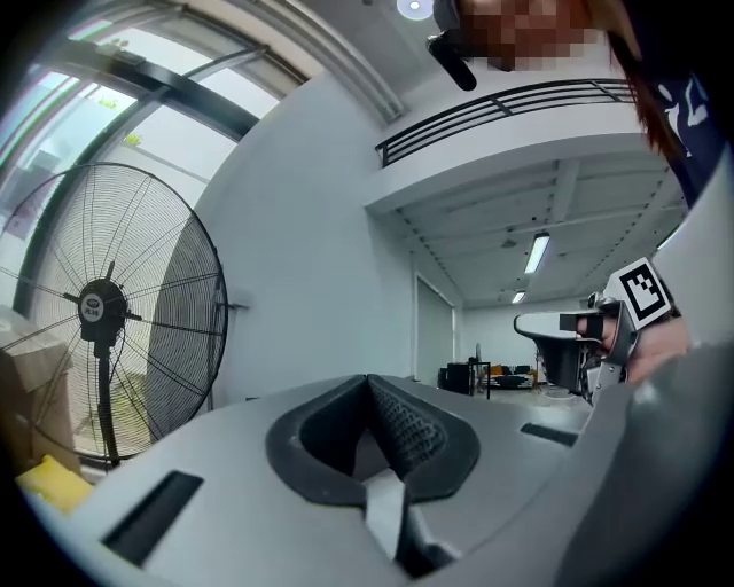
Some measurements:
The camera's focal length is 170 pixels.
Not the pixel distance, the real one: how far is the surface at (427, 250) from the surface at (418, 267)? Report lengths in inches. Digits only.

18.4

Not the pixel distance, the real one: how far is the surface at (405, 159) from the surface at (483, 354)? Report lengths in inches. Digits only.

237.5

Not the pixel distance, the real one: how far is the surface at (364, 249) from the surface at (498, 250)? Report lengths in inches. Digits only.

112.5

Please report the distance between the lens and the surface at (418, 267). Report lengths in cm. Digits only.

304.5

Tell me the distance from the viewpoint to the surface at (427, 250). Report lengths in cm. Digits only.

320.8

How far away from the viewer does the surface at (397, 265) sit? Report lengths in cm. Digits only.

237.3

